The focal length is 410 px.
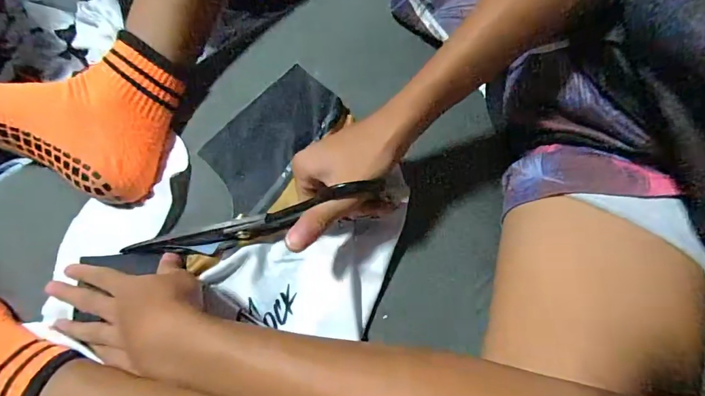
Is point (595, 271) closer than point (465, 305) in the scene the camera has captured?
Yes

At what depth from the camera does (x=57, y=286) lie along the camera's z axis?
350 mm

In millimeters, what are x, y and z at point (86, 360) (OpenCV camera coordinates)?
(-206, 125, 318)

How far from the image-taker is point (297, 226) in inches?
11.84

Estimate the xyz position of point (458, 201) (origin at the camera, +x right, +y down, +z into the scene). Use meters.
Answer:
(0.103, 0.004, 0.397)

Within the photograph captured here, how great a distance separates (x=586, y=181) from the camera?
1.080 ft

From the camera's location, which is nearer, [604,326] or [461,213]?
[604,326]

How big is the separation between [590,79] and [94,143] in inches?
16.39

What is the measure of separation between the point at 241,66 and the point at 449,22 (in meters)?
0.216

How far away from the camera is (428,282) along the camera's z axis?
1.234ft

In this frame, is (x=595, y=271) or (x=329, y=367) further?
(x=595, y=271)

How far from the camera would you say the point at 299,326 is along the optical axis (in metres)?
0.350

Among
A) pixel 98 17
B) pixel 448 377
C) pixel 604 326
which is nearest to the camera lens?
pixel 448 377

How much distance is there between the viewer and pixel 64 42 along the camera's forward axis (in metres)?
0.816

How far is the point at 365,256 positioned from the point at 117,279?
0.206 meters

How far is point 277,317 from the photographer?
0.355m

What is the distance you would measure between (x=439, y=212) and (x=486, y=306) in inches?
3.73

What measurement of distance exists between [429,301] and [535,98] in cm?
20.7

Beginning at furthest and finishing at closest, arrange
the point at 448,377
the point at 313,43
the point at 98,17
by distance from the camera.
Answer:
the point at 98,17
the point at 313,43
the point at 448,377

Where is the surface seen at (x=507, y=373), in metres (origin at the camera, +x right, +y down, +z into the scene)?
(0.084, 0.095, 0.223)

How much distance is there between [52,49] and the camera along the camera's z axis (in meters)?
0.810

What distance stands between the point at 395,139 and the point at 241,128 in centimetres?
16.5

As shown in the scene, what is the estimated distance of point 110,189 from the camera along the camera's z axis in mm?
356
